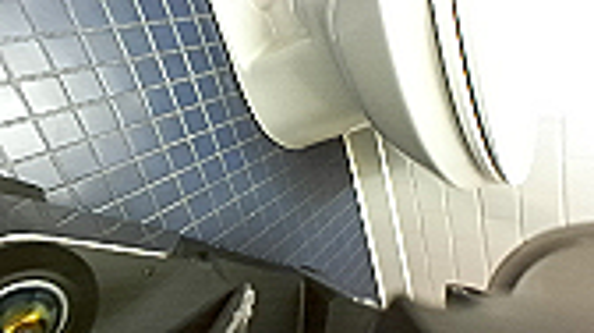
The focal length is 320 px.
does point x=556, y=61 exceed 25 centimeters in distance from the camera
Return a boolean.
True
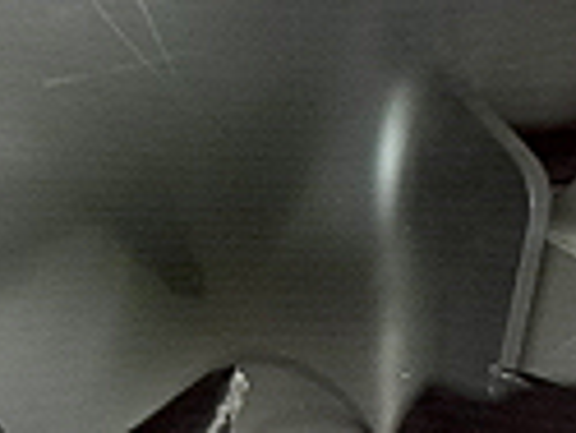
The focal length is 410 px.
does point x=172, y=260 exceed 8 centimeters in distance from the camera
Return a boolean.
True
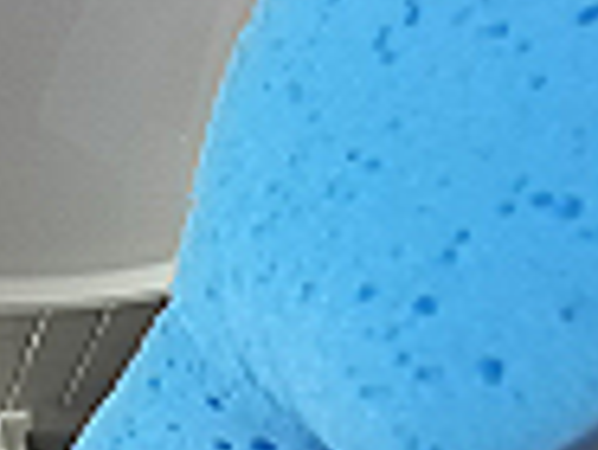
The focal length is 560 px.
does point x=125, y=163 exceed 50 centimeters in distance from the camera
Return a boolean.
False
